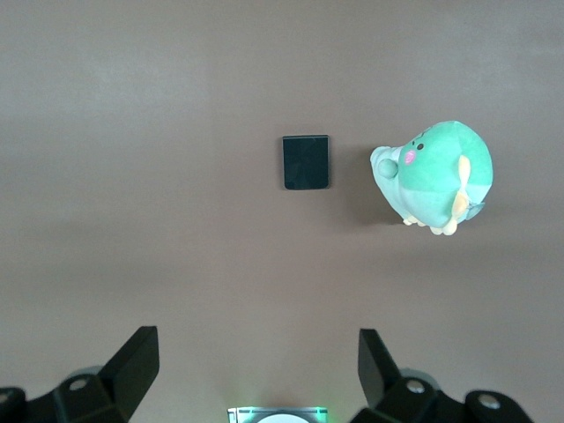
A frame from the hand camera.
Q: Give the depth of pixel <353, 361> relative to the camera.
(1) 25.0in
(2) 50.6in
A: 1
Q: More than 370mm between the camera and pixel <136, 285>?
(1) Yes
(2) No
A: 1
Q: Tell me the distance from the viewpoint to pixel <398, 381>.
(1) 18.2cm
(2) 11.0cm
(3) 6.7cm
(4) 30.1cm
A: 2
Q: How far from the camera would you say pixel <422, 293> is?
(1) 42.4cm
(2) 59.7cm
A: 2
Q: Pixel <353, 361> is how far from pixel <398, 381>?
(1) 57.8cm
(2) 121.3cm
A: 1
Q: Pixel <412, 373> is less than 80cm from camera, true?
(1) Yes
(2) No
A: 1
